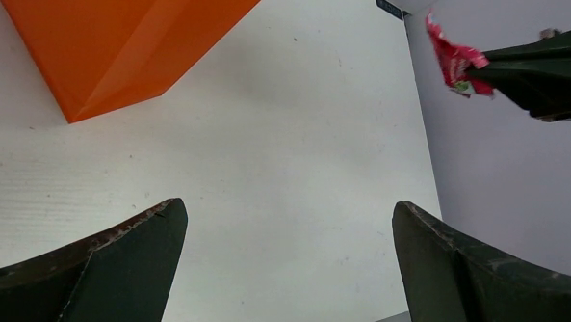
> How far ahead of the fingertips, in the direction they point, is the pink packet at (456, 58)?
17.3 cm
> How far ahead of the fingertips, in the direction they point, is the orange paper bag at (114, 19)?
15.8 cm
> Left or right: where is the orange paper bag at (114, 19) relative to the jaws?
left
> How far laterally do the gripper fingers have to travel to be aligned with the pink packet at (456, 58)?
right 12.7 cm
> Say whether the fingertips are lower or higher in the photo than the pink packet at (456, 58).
lower
